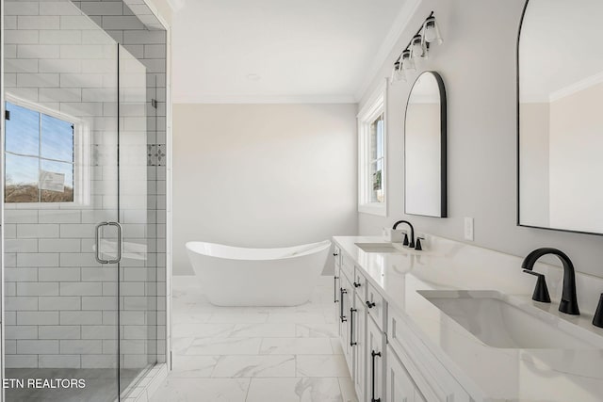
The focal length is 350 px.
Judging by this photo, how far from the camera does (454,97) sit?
185 cm

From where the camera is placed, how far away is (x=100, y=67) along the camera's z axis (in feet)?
5.87

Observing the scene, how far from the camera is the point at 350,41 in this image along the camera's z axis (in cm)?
301

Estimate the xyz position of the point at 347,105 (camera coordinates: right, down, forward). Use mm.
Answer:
(611, -1272, 4613)

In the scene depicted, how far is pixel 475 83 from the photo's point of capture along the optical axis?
1629 mm

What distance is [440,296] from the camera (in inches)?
43.9

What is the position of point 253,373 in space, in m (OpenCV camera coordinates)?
(-0.32, 1.15, 2.30)

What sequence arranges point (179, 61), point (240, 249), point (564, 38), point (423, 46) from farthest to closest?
point (240, 249) → point (179, 61) → point (423, 46) → point (564, 38)

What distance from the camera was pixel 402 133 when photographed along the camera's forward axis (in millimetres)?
2715

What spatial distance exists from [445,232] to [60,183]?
1.96 meters

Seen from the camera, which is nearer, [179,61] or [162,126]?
[162,126]

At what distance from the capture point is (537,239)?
1.22 metres

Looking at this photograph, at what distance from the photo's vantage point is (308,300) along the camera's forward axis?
3867 millimetres

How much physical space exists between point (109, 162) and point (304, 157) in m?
2.97

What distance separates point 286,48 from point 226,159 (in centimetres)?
188

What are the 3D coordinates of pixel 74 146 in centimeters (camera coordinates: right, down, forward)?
(-107, -26, 163)

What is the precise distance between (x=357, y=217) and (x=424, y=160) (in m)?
2.43

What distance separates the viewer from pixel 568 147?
101 cm

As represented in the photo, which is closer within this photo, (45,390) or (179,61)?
(45,390)

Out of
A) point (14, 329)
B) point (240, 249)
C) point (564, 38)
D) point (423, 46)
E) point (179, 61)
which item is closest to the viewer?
point (564, 38)

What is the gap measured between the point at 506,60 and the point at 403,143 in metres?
1.32

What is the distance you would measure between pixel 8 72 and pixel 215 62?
96.5 inches

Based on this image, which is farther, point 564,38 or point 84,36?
point 84,36
